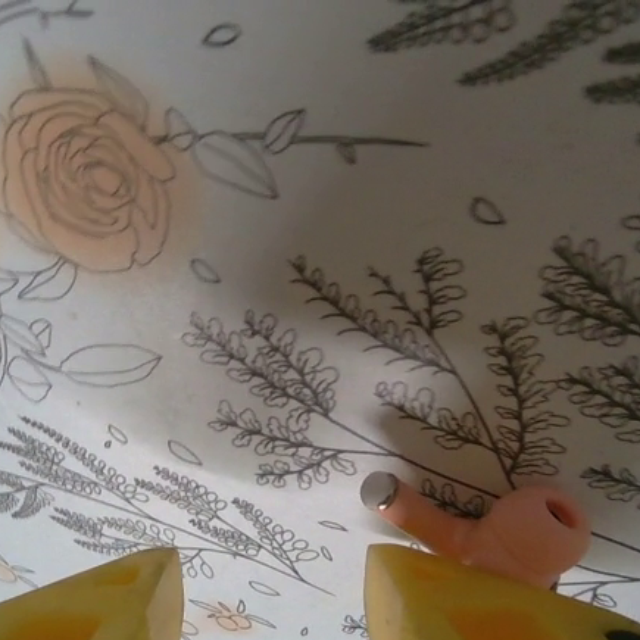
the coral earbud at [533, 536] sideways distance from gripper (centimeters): 3.7 to the right
